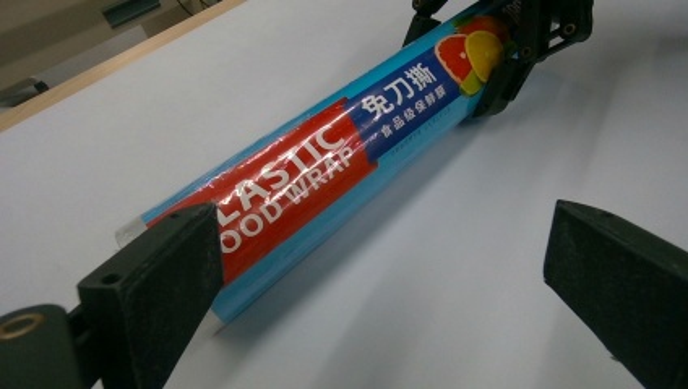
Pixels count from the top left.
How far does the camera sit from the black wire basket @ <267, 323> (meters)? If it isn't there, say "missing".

missing

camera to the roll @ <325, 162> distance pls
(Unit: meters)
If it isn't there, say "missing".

0.165

